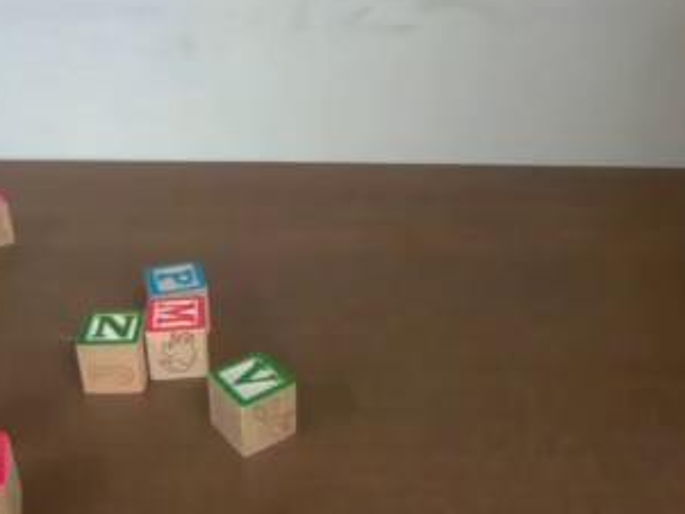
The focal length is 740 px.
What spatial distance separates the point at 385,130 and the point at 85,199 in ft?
0.81

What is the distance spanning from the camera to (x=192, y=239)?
50.7 centimetres

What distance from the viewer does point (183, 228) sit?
0.52m

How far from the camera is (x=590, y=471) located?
33.6 cm

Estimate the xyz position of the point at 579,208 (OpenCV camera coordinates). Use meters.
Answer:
(0.180, -0.037, 0.572)

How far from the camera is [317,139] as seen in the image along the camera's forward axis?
2.032 feet

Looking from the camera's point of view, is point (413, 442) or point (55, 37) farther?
point (55, 37)

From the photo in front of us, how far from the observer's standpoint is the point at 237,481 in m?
0.32

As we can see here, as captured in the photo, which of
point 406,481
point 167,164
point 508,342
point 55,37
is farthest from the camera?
point 167,164

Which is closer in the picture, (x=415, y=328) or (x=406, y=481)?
(x=406, y=481)

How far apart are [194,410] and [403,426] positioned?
0.335ft

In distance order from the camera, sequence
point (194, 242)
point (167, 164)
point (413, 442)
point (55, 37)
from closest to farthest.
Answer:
point (413, 442) < point (194, 242) < point (55, 37) < point (167, 164)

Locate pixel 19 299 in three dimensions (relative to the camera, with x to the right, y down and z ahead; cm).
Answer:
(-19.6, 2.5, 43.7)

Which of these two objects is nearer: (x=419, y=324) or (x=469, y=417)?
(x=469, y=417)

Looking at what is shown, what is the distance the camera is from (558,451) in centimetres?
34.7

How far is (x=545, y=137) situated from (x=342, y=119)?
17.2 cm

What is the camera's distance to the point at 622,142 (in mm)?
633

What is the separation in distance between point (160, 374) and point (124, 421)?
0.03 m

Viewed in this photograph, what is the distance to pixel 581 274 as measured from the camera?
0.49m

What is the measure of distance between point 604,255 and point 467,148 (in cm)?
16.7

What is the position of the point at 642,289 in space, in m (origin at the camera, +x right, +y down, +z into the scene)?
(0.188, 0.021, 0.473)

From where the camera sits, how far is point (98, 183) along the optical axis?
58.4 cm

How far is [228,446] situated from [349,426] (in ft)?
0.19
